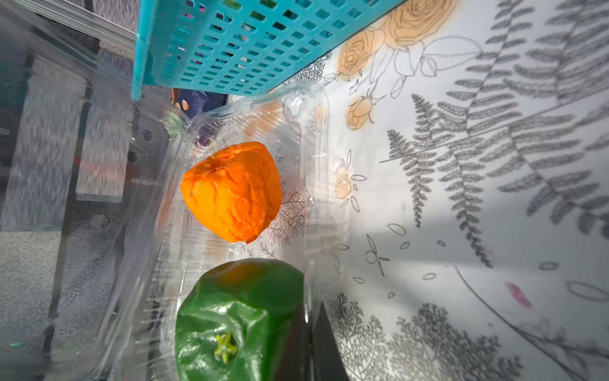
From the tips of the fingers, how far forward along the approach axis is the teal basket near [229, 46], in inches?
about 4.4 inches
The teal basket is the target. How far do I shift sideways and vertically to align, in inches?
left by 2.2 inches, up by 4.2 inches
